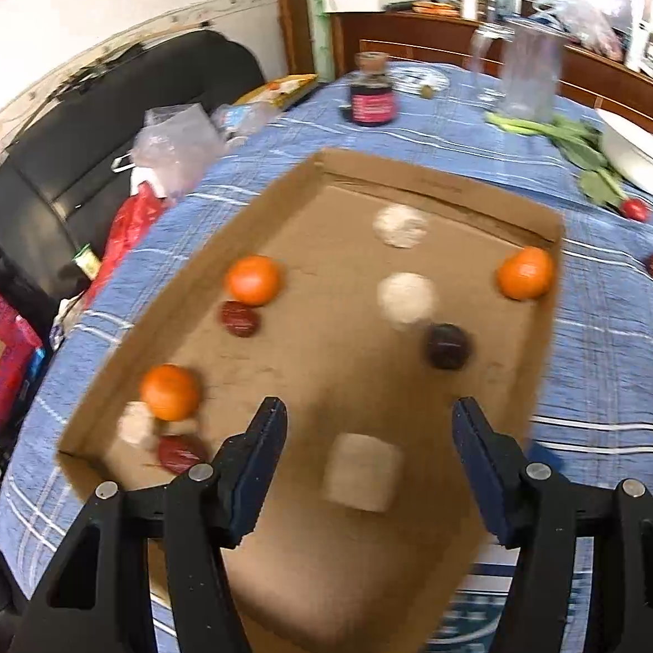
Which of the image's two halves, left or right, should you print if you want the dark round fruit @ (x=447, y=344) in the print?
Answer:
right
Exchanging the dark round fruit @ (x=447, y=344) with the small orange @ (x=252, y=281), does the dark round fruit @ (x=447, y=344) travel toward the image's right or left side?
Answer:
left
